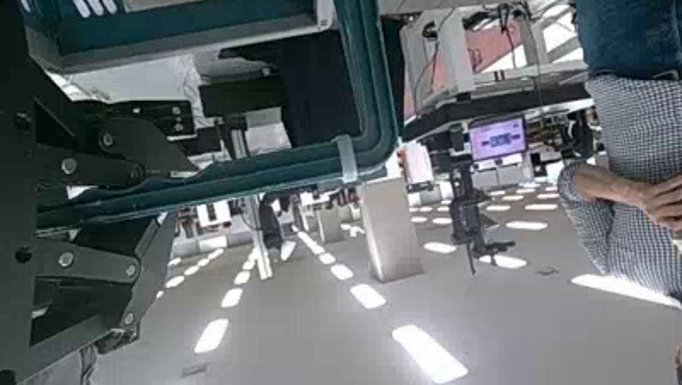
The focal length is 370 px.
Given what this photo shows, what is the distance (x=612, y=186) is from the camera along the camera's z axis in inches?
34.38

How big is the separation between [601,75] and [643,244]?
429 millimetres

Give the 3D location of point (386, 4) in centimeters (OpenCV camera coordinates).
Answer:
(8.2, -34.2, 66.9)

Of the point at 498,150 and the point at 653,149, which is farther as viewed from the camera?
the point at 498,150

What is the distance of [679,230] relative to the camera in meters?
0.73

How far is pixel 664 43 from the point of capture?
791 mm

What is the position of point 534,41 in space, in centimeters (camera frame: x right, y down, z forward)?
(127.2, -99.6, 240.5)

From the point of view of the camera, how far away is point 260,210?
107.84 inches

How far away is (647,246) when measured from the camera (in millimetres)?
885

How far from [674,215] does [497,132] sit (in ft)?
4.62

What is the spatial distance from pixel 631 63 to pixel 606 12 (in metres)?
0.14

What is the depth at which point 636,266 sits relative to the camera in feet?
3.03

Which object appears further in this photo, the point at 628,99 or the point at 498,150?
the point at 498,150

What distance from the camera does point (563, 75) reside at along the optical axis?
2.10m

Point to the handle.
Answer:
[367, 106]

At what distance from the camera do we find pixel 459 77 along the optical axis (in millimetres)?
1876

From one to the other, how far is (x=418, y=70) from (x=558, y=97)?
2.655 ft
